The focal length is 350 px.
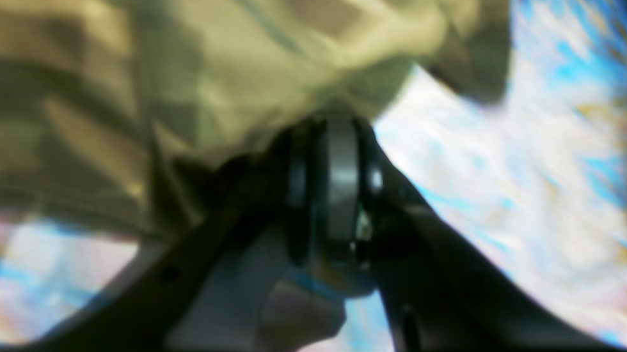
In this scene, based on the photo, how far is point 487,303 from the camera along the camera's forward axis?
2.16 inches

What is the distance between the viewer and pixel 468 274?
61 mm

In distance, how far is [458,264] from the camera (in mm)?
63

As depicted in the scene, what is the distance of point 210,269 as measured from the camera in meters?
0.064

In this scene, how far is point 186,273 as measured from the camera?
0.063 m

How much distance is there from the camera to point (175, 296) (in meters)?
0.059

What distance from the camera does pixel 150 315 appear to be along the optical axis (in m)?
0.056
